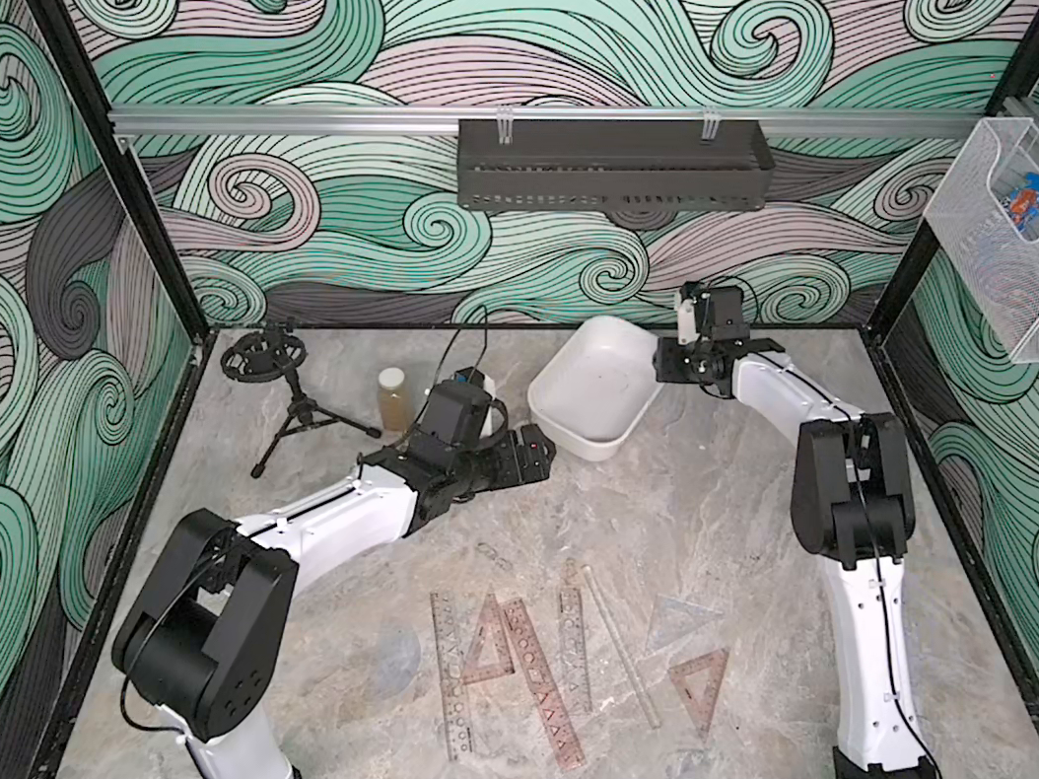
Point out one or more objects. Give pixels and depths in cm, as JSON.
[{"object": "blue packet in bin", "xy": [1035, 193], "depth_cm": 85.0}, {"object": "blue clear protractor", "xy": [397, 652], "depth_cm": 88.3}]
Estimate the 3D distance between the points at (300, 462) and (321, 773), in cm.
42.7
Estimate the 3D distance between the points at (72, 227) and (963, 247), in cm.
114.6
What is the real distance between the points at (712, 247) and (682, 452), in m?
0.344
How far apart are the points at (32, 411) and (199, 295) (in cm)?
41.9
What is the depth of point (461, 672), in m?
0.861
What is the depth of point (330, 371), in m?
1.174
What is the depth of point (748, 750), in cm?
80.7
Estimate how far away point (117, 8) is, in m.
0.875
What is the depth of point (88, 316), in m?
0.964
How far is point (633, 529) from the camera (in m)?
0.994
